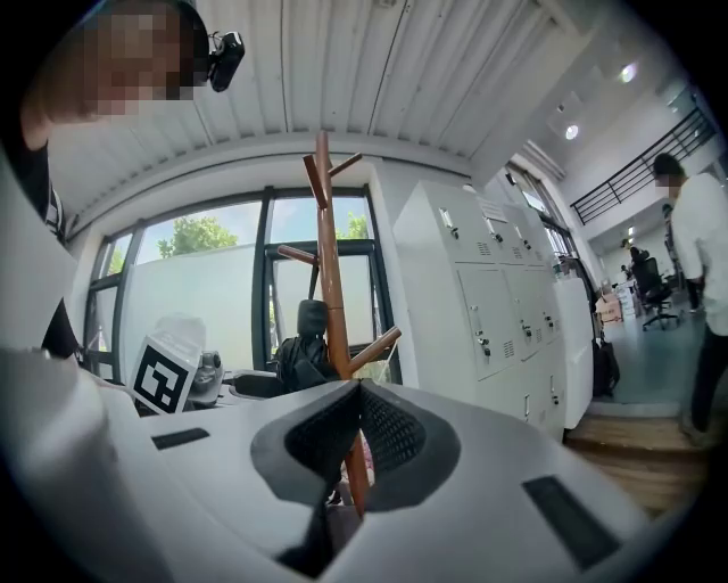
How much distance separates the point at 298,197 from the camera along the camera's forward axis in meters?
1.417

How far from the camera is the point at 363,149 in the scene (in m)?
1.245

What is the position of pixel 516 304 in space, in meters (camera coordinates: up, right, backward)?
(-0.046, 0.691, -0.625)

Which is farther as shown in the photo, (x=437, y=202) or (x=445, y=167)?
(x=445, y=167)

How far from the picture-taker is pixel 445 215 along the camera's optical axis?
2.211 feet

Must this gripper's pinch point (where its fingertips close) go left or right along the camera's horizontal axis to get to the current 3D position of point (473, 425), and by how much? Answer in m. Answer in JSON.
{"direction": "right", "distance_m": 0.052}

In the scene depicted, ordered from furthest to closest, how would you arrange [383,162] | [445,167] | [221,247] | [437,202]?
[445,167]
[383,162]
[221,247]
[437,202]

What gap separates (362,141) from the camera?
1.202 meters

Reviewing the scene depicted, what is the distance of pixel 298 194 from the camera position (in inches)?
55.03

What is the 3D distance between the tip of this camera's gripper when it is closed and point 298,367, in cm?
10.2

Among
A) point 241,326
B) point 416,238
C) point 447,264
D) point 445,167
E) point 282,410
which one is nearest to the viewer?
point 282,410

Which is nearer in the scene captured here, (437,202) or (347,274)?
(437,202)

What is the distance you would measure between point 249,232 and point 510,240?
5.890 feet

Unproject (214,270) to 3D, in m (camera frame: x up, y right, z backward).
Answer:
(0.186, -1.161, -1.082)

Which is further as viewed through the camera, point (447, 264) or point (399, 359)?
point (399, 359)

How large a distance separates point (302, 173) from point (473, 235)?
142.6 cm

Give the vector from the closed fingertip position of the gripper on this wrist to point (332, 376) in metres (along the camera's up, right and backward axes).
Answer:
(-0.047, -0.031, -0.089)

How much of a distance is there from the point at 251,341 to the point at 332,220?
105.0 centimetres

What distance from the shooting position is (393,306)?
1.189 m

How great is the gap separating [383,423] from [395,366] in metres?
1.170

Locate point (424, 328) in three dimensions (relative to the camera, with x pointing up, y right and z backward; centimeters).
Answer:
(-16.9, 30.0, -81.3)

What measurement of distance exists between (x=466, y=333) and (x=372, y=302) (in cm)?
92.8

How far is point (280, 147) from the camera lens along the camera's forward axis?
1064 millimetres

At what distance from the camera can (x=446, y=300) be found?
0.639m

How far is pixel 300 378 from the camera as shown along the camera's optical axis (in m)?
0.174

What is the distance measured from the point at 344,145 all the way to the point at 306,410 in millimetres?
1718

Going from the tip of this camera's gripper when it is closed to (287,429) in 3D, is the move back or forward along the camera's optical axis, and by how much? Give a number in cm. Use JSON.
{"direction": "back", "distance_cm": 5.5}
